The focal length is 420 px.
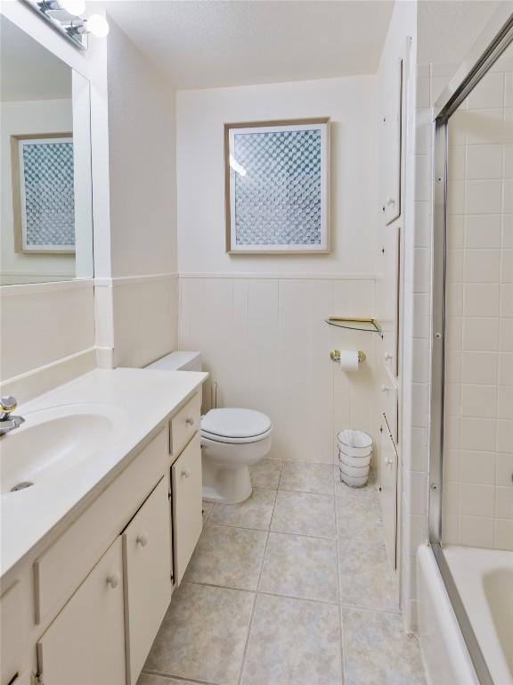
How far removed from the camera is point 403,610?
1.51 m

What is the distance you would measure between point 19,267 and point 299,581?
5.19 ft

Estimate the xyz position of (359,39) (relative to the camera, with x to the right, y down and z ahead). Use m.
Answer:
(0.49, -1.45, 2.02)

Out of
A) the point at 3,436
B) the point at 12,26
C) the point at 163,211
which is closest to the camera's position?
the point at 3,436

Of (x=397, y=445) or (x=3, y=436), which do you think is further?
(x=397, y=445)

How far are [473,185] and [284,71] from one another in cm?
151

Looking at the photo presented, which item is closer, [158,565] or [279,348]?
[158,565]

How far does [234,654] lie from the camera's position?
54.9 inches

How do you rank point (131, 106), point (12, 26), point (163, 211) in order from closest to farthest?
point (12, 26) → point (131, 106) → point (163, 211)

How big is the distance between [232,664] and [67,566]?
86 cm

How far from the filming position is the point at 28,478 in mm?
1125

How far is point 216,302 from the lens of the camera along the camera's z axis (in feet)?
8.92

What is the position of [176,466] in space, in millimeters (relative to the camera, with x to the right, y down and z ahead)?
(-275, 425, 1453)

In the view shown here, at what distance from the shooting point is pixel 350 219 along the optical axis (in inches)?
98.8

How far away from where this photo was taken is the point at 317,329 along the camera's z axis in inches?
103

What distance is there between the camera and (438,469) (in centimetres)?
141

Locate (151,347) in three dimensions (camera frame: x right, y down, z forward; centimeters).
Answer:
(-58, 3, 235)

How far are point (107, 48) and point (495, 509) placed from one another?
2340 mm

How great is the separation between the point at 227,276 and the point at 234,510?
1385 mm

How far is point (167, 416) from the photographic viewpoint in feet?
4.27

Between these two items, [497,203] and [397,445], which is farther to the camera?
[397,445]

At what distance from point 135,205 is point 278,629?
1.93 metres

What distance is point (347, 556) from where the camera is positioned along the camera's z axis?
6.12 feet
